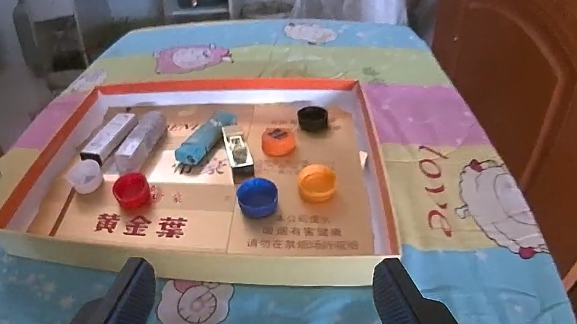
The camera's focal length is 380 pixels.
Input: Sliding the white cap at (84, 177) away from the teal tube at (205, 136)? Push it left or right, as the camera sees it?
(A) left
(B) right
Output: A
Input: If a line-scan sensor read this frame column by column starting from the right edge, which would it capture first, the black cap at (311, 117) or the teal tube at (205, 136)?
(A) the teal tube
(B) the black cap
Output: B
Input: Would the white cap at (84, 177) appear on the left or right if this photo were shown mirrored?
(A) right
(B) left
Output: A
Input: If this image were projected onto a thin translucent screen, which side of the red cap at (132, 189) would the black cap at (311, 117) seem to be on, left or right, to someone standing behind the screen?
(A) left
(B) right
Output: A
